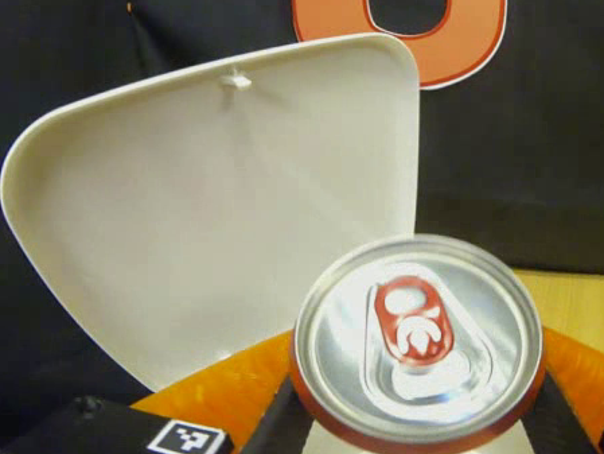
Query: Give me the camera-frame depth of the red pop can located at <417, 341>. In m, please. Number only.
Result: 0.103
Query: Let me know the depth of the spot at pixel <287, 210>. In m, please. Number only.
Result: 0.193
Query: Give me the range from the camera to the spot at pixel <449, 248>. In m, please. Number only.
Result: 0.111
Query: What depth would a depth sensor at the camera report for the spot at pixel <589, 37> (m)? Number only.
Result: 0.320
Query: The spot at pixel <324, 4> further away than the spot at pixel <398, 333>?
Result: yes
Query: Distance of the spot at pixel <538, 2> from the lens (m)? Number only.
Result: 0.328
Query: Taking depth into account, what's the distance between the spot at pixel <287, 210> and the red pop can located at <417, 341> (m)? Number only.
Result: 0.105
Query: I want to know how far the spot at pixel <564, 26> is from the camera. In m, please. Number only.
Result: 0.328
